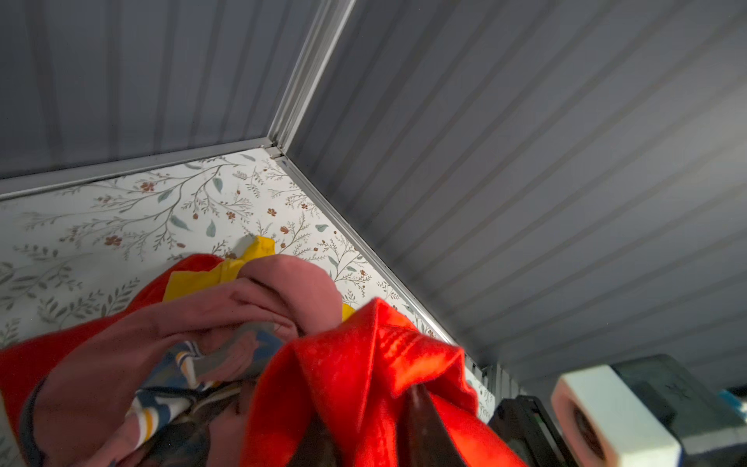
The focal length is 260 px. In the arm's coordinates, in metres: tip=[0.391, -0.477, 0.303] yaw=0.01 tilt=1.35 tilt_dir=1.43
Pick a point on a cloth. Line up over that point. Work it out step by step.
Cloth: at (343, 373)
Spot straight below the gripper: (371, 385)
Gap right in the picture ≈ -0.021 m
Gap up in the picture ≈ -0.007 m (measured parallel to the ground, though from here the point appears above the landing spot)
Picture right, in the arm's axes = (cos(yaw), sin(yaw)) = (cos(0.01), sin(0.01)) = (1.000, 0.010)
Picture up, in the arm's axes = (-sin(yaw), cos(yaw)) = (-0.010, 1.000)
Move = gap right * picture right + gap up * picture up = -0.021 * (1.000, 0.010) + (-0.007) * (-0.010, 1.000) = (-0.021, -0.007) m
New position = tip + move = (0.391, -0.477) + (-0.021, -0.007) = (0.370, -0.484) m
Length of the move = sqrt((-0.021)^2 + (-0.007)^2) = 0.022 m
Lined up before moving (within 0.02 m)? 0.022 >= 0.02, so no
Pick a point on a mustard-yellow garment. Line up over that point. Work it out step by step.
Mustard-yellow garment: at (185, 281)
Spot straight below the gripper: (371, 385)
Gap right in the picture ≈ -0.099 m
Gap up in the picture ≈ 0.133 m
Picture right, in the arm's axes = (cos(yaw), sin(yaw)) = (cos(0.01), sin(0.01)) = (1.000, 0.010)
Picture up, in the arm's axes = (-sin(yaw), cos(yaw)) = (-0.010, 1.000)
Move = gap right * picture right + gap up * picture up = -0.099 * (1.000, 0.010) + 0.133 * (-0.010, 1.000) = (-0.100, 0.132) m
New position = tip + move = (0.391, -0.477) + (-0.100, 0.132) = (0.291, -0.345) m
Length of the move = sqrt((-0.100)^2 + 0.132^2) = 0.166 m
Lined up before moving (within 0.02 m)? 0.166 >= 0.02, so no
